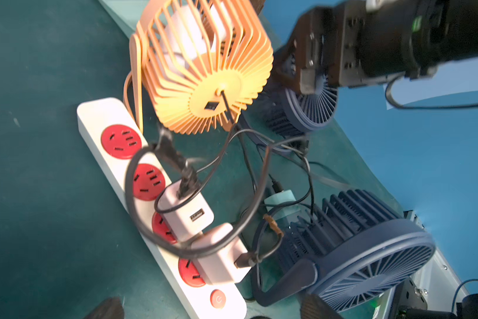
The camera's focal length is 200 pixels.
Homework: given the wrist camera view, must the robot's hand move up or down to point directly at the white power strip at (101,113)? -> Up
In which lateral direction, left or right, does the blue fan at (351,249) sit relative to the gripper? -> Right
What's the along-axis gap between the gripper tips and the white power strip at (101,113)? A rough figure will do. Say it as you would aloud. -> Thirteen centimetres
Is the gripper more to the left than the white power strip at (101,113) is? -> No
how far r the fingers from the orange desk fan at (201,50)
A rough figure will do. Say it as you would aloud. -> Sixteen centimetres
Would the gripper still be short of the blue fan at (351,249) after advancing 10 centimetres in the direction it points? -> No
